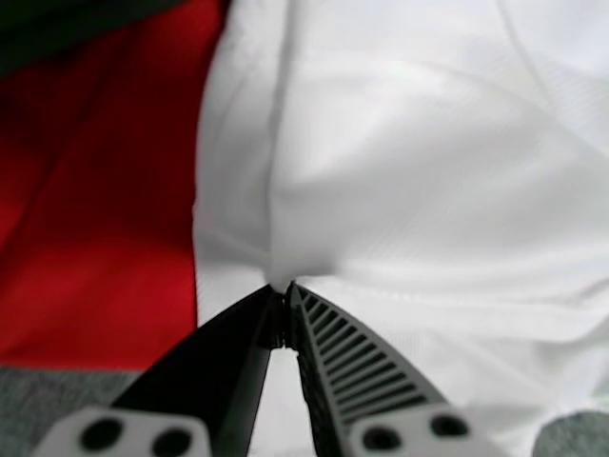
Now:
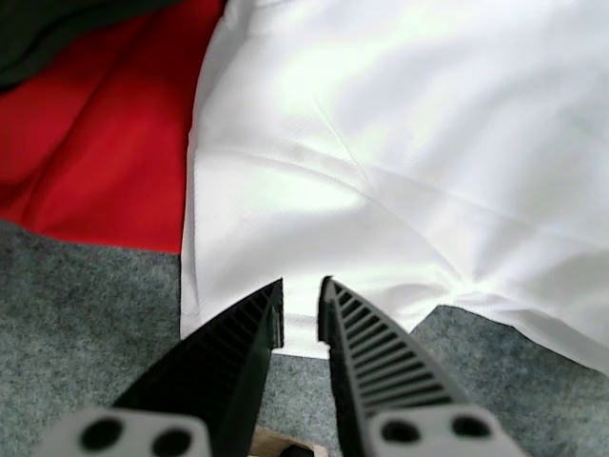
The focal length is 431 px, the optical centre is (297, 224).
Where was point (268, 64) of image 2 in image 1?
[297, 98]
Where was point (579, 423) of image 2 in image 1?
out of view
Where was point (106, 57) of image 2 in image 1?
[71, 111]
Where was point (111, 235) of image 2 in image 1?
[95, 353]
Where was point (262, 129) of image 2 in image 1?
[294, 189]
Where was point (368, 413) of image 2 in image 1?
on the gripper
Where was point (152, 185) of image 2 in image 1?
[147, 278]
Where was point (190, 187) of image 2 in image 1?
[200, 275]
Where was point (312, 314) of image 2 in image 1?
hidden
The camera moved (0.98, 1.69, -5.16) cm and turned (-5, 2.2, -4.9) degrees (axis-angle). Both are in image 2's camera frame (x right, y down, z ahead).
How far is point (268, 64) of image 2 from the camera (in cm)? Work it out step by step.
In image 1: (297, 98)
Lens distortion: small
With the camera's turn undone = (297, 98) rotated by (5, -2.2, 4.9) degrees = (293, 56)
Disparity in x = 293 - 268 = 25 px
Pixels from centre = 293 - 297 = -4 px
Depth = (focal length * move right - pixels from centre * move ahead) / disparity = (431 * 0.98 - (-4) * (-5.16)) / 25 = (422.38 - 20.64) / 25 = 401.74 / 25 = 16.1 cm
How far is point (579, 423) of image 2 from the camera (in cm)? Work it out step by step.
In image 1: out of view, so can't triangulate
Depth by eye ≈ 24.0 cm
